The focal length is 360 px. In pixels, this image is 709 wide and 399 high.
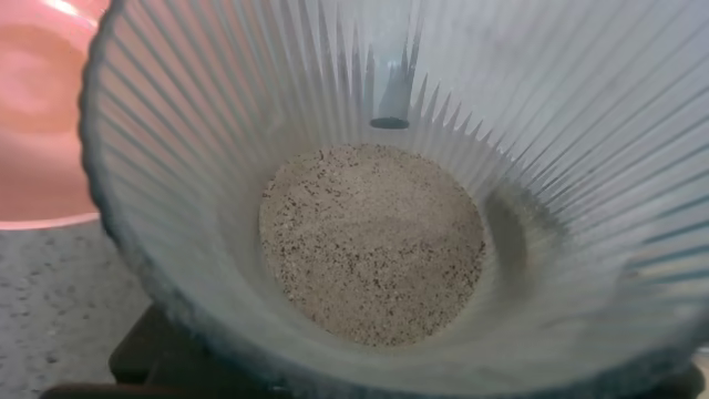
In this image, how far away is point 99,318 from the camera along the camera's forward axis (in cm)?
18.5

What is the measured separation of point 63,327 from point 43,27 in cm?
14.5

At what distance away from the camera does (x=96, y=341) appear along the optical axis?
18.3 cm

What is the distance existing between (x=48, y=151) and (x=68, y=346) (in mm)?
96

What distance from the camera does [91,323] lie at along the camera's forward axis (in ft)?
0.600

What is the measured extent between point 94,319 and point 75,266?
0.095ft

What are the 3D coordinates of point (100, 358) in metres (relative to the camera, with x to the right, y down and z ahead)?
(-0.130, 0.080, 0.184)

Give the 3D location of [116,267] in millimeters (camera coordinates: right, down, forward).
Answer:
(-126, 34, 192)

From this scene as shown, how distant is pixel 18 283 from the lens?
166 millimetres

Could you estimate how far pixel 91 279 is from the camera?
184 mm

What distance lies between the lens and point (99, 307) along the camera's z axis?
185 mm

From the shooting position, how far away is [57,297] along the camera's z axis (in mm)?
175

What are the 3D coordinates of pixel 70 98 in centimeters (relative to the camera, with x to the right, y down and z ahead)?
(-13.6, -5.1, 17.2)

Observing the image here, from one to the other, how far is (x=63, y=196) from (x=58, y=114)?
0.191ft

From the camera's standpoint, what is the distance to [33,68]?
16.6 centimetres

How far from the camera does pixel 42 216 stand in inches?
4.83

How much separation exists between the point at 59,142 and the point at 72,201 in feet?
0.163
